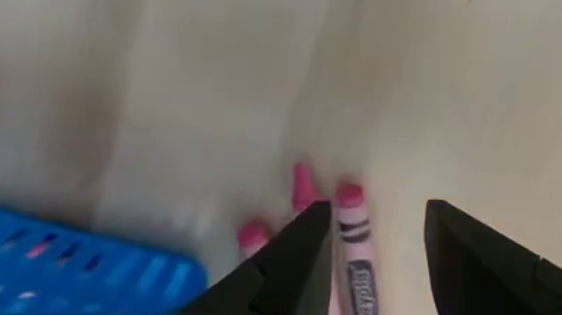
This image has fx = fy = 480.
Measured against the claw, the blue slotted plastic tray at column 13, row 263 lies left.
